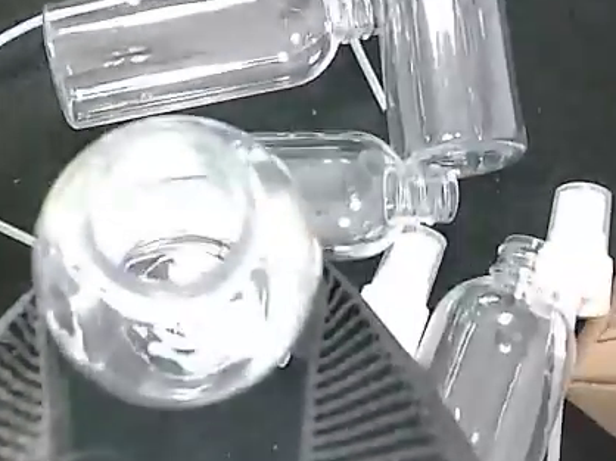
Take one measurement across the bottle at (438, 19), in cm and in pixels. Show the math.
Real span ≈ 3.9 cm
Endpoints: (383, 29), (502, 9)
Span in the image = √((502 - 383)² + (29 - 9)²) = 121 px
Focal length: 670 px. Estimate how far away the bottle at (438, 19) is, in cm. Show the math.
Distance from the camera = focal length · real span / span in the image = 670 · 3.9 / 121 = 21.6 cm
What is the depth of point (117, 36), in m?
0.215
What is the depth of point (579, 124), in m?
0.247
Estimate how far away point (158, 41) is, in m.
0.217
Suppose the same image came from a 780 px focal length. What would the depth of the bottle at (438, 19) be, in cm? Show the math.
Distance from the camera = focal length · real span / span in the image = 780 · 3.9 / 121 = 25.1 cm
